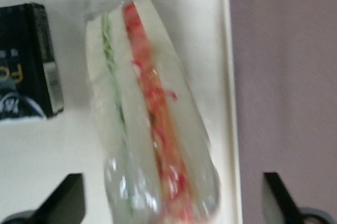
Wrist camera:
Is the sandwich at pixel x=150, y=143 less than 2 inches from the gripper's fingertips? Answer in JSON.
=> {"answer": true}
